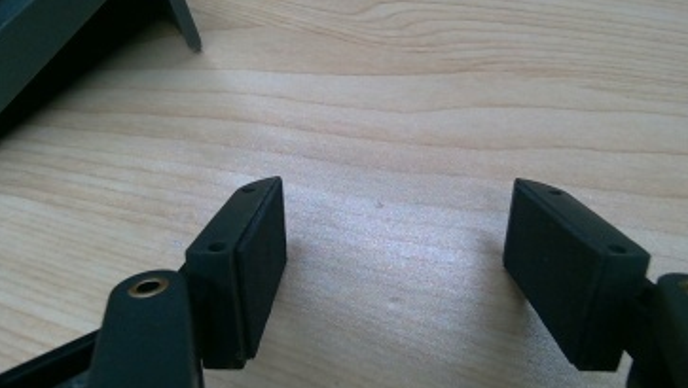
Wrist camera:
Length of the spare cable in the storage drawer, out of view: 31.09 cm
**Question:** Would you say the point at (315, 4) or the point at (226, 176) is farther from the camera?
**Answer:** point at (315, 4)

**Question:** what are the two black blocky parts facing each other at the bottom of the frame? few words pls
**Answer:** the gripper's fingers

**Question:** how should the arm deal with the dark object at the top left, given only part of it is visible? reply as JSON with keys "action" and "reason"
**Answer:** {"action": "move the camera to see all of it before choosing a grasp", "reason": "most of it is cut off by the frame edge"}

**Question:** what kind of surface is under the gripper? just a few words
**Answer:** light wood-grain surface

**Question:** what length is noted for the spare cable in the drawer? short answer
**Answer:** 31.09 cm

